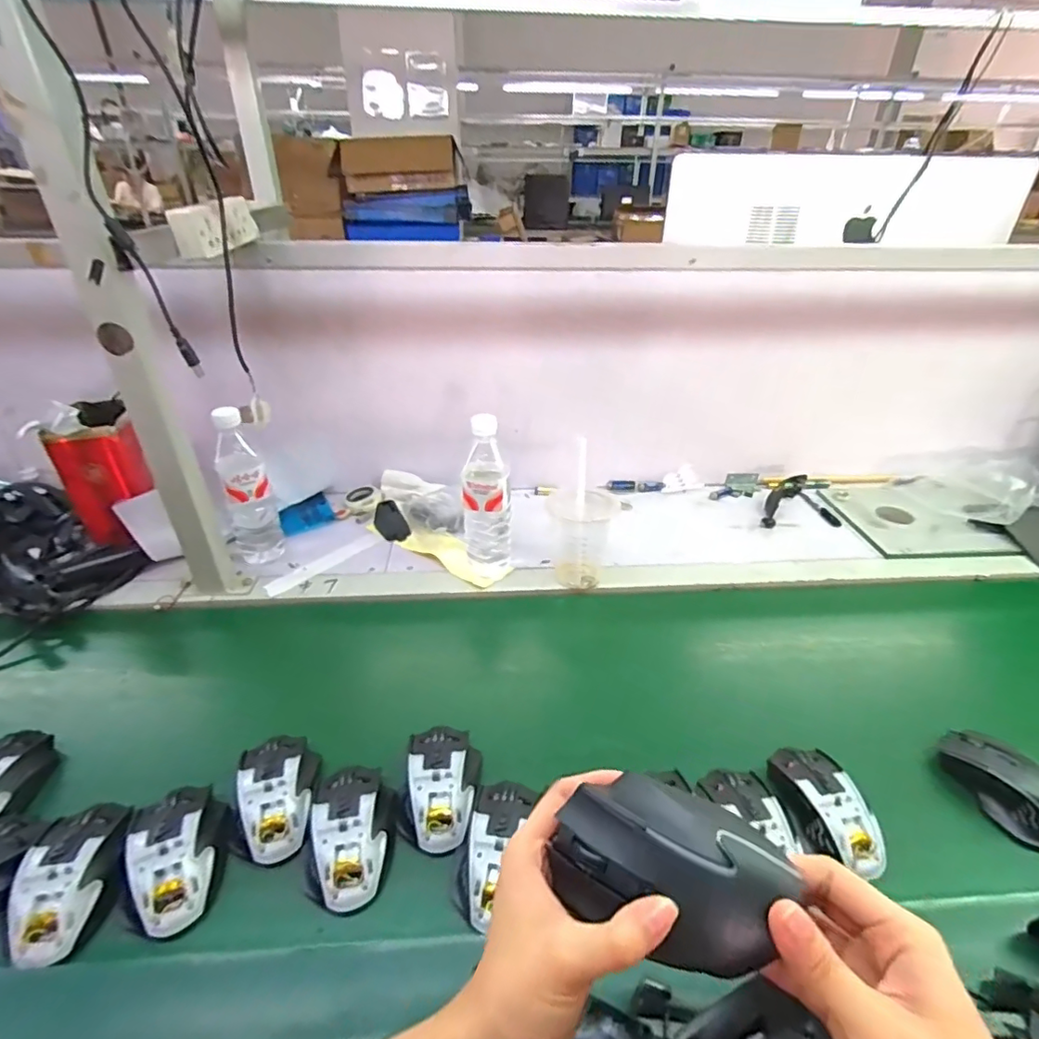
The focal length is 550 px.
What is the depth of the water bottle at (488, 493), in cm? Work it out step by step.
Opposite edges: (484, 413), (491, 570)
True span ≈ 21.4 cm
Span in pixels = √((491 − 484)² + (570 − 413)²) = 157 px
Depth = focal length × true span ÷ span in pixels = 550 × 21.4 ÷ 157 = 75.0 cm
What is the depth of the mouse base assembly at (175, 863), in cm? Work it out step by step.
Opposite edges: (177, 788), (167, 940)
True span ≈ 12.8 cm
Span in pixels = √((177 − 167)² + (940 − 788)²) = 152 px
Depth = focal length × true span ÷ span in pixels = 550 × 12.8 ÷ 152 = 46.3 cm
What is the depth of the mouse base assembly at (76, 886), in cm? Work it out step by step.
Opposite edges: (94, 805), (36, 968)
True span ≈ 14.2 cm
Span in pixels = √((94 − 36)² + (968 − 805)²) = 173 px
Depth = focal length × true span ÷ span in pixels = 550 × 14.2 ÷ 173 = 45.1 cm
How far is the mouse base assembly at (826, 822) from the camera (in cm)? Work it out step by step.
Opposite edges: (795, 748), (867, 880)
True span ≈ 13.5 cm
Span in pixels = √((867 − 795)² + (880 − 748)²) = 150 px
Depth = focal length × true span ÷ span in pixels = 550 × 13.5 ÷ 150 = 49.5 cm
